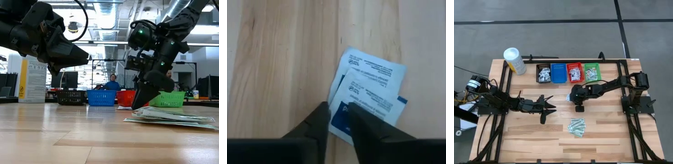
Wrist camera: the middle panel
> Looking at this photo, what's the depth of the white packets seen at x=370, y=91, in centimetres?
approximately 10.9 cm
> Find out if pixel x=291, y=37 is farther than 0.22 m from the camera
no
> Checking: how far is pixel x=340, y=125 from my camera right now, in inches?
approximately 4.0 in
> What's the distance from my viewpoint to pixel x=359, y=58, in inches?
approximately 4.4 in
